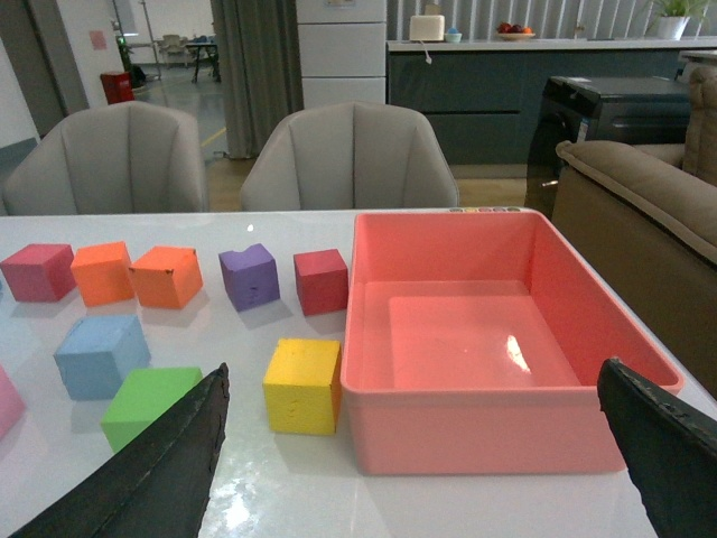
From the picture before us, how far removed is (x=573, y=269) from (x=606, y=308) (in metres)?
0.081

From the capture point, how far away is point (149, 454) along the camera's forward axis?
0.073 m

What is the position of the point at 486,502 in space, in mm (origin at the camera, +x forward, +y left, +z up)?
(350, -100, -180)

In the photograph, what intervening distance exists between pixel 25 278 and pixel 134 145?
1.762ft

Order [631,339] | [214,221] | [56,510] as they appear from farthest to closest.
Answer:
1. [214,221]
2. [631,339]
3. [56,510]

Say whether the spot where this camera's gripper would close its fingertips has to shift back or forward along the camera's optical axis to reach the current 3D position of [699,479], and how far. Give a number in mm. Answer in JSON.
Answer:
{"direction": "back", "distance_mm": 28}

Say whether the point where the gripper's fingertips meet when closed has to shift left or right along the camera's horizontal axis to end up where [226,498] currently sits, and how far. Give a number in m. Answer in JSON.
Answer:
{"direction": "left", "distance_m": 0.115}

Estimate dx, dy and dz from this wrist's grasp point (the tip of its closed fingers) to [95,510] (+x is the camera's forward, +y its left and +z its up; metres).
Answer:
(-0.038, 0.045, -0.011)

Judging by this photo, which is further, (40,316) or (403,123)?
(403,123)

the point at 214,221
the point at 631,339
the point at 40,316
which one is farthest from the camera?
the point at 214,221

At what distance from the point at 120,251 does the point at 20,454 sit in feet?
0.914

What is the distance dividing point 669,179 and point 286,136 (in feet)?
3.305

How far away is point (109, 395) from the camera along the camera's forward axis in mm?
445

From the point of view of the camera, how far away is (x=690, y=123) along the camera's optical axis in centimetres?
143.5

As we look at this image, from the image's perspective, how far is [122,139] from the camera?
1030 mm

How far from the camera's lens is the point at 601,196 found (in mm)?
1414

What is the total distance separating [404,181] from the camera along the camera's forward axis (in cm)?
103.6

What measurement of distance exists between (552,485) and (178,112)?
103.2cm

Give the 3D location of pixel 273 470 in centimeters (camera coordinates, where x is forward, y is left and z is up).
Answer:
(37.8, 7.3, -16.7)

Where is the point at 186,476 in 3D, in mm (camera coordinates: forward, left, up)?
(80, 31, -37)

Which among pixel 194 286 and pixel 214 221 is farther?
pixel 214 221

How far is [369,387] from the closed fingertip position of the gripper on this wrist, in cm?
36.9

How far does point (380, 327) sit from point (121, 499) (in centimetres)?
48.4

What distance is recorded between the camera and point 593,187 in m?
1.461

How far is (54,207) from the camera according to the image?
1059 mm

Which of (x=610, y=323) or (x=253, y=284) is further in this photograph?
(x=253, y=284)

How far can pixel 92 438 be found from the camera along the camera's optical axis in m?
0.408
